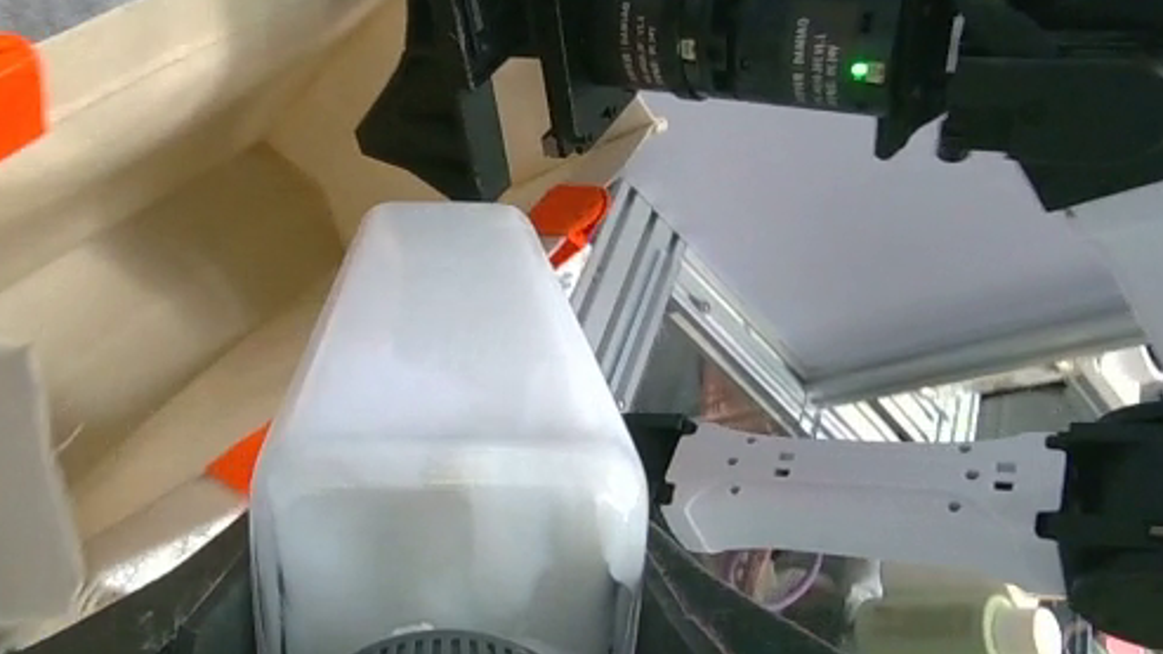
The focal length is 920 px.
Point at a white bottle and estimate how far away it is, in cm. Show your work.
Position in the image: (451, 494)
Opposite edges: (253, 572), (642, 572)
Apparent size = 642 − 253 = 389 px
Physical size ≈ 4.3 cm
Distance from the camera = focal length × physical size ÷ apparent size = 920 × 4.3 ÷ 389 = 10.2 cm
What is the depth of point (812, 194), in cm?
73.8
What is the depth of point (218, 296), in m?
0.548
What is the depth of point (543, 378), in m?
0.121
